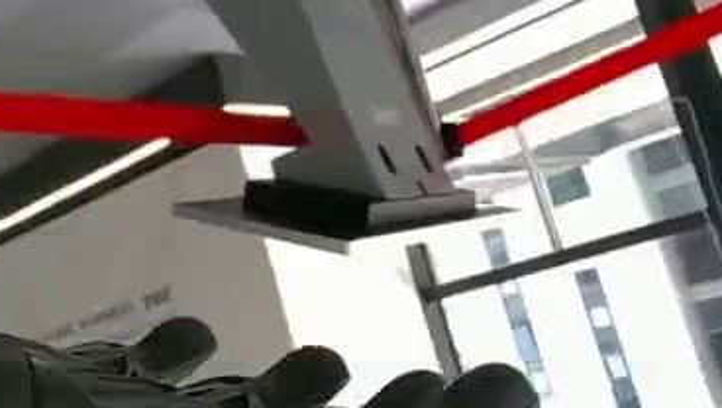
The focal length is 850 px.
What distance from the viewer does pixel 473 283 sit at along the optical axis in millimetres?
4009

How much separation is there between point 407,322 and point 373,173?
9.042 ft

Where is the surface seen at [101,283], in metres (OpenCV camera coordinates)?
(-1.145, 0.347, 3.659)

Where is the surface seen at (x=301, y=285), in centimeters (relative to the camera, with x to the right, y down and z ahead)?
(-23.9, 31.3, 329.1)

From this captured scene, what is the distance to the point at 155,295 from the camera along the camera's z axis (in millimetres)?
3494

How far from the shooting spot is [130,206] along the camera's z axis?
3586mm

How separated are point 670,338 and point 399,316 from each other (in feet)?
3.683

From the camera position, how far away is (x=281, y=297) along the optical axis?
10.386 feet

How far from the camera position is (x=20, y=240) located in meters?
3.942

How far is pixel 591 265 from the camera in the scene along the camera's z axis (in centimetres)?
375.2

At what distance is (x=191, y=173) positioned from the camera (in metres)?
3.414

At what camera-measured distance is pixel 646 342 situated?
364.6 centimetres

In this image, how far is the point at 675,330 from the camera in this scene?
3575mm

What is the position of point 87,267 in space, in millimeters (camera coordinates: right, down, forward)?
(-1224, 283, 3711)
